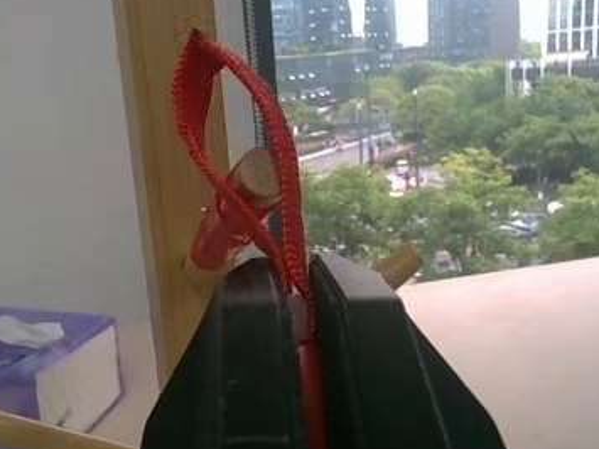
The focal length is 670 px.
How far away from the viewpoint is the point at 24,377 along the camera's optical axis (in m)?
0.357

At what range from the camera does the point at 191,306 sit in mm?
154

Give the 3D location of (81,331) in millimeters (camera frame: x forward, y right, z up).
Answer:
(411, -138, -68)

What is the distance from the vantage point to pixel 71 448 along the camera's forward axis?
154 mm

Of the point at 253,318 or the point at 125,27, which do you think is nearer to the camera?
the point at 253,318

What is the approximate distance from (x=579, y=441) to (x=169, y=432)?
366 mm

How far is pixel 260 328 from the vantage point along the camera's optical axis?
0.074 meters

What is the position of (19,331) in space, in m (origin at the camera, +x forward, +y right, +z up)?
(0.384, -0.168, -0.064)

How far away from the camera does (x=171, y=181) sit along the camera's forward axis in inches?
5.89

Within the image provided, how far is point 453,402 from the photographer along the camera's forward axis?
6.9cm

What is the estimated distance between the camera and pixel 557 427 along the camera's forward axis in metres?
0.391

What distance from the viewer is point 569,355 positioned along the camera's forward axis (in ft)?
1.582

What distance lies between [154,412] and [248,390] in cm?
1.1

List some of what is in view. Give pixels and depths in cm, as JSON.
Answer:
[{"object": "red keychain", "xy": [237, 173], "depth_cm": 11.1}]

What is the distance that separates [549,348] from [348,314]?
18.12 inches

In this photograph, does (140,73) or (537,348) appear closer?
(140,73)

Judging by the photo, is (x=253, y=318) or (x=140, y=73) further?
(x=140, y=73)

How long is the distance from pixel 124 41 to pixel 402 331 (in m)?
0.104
